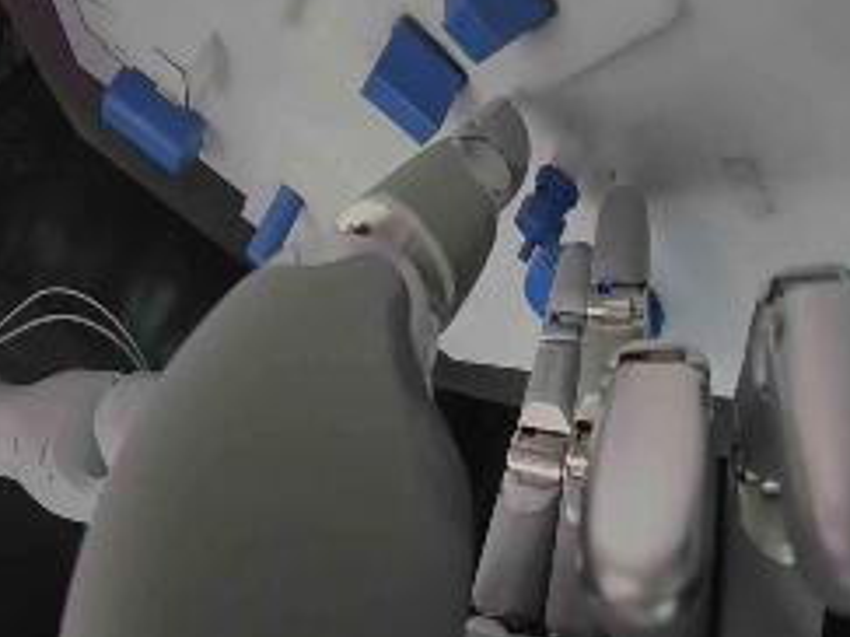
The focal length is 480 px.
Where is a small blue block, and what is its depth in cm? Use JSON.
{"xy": [414, 82], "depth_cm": 11.2}
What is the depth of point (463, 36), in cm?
8.6
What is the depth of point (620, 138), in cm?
12.1
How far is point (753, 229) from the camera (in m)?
0.12
